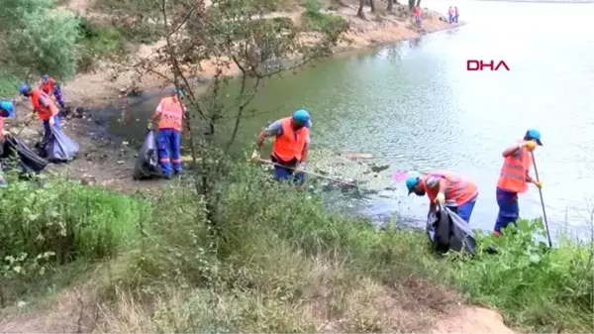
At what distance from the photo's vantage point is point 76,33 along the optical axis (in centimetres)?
1752

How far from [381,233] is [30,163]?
5881 millimetres

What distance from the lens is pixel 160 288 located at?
429 centimetres

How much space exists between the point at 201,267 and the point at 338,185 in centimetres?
702

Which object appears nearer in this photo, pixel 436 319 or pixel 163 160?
pixel 436 319

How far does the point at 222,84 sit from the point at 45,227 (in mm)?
1763

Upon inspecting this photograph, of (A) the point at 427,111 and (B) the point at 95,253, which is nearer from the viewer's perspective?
(B) the point at 95,253

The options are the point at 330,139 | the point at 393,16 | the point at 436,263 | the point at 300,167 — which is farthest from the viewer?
the point at 393,16

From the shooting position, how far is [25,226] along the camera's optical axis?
5.13 m

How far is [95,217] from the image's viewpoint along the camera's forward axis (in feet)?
18.5

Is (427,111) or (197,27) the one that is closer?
(197,27)

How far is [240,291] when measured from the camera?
411 cm

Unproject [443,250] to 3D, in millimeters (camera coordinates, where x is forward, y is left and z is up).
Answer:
(6875, -1499, -854)

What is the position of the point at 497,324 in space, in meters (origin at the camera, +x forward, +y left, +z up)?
(4.82, -1.44, -1.13)

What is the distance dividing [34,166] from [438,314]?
729 centimetres

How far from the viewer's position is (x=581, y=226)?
31.6 ft

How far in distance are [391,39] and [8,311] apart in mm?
34867

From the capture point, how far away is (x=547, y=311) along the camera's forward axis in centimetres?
500

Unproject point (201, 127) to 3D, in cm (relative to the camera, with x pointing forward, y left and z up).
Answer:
(556, 79, 33)

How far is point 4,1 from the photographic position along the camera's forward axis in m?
15.8

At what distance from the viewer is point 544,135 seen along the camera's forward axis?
1486 cm

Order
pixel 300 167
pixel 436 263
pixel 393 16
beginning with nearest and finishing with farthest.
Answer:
pixel 436 263 → pixel 300 167 → pixel 393 16

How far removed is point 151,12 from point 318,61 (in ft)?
4.83
